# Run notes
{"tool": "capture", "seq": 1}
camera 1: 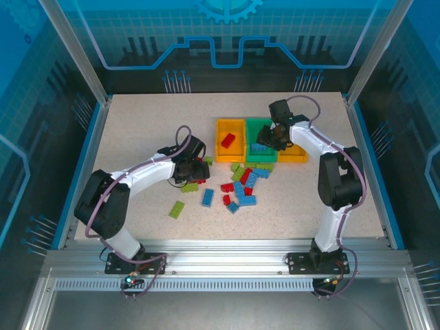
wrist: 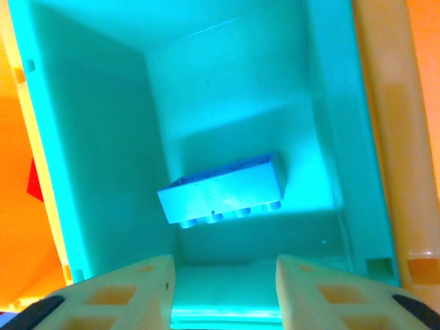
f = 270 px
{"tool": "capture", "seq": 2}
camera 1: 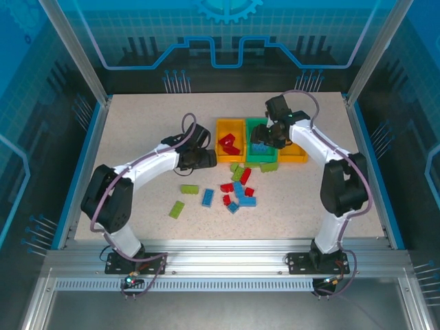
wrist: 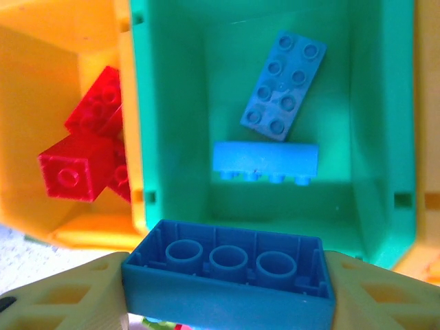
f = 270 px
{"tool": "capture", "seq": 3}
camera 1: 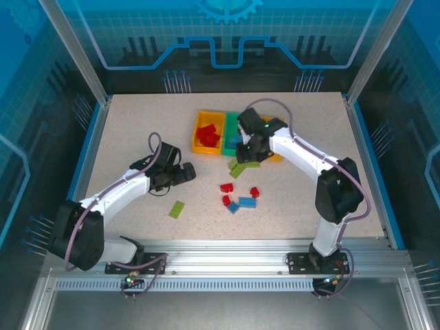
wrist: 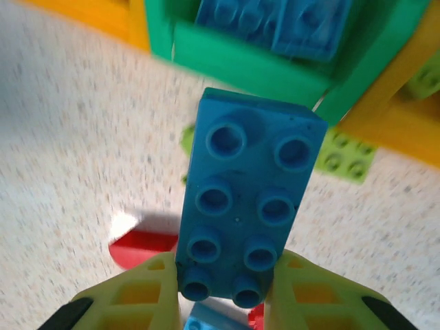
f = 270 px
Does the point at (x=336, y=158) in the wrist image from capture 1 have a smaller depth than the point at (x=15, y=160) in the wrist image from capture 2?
yes

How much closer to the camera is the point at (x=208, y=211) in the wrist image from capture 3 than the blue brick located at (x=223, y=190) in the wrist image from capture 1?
0.06 meters

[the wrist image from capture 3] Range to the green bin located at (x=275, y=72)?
0.15 meters

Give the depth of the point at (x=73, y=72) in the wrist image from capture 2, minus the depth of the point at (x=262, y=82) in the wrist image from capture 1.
0.08 meters

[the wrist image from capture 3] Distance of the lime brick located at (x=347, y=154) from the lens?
0.18 meters

